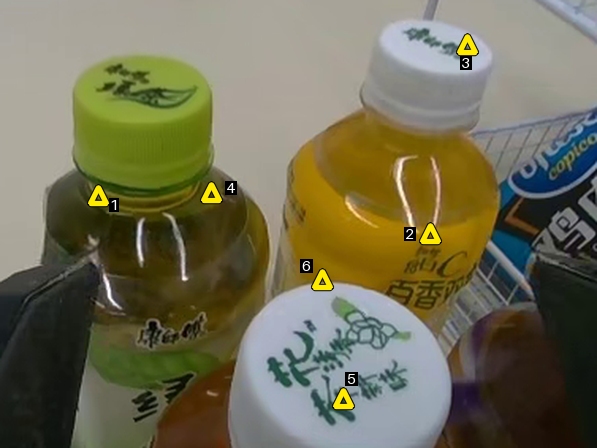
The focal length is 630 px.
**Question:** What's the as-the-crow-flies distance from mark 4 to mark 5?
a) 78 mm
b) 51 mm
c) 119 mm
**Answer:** a)

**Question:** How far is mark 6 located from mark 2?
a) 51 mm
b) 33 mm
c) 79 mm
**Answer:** b)

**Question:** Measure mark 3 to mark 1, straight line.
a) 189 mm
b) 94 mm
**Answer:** b)

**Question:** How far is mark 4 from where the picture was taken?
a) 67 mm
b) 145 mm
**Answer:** b)

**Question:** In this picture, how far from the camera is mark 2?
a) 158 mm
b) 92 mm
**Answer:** a)

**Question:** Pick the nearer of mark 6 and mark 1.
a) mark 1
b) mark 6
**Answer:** a)

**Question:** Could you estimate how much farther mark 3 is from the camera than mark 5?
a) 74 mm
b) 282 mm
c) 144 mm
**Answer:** a)

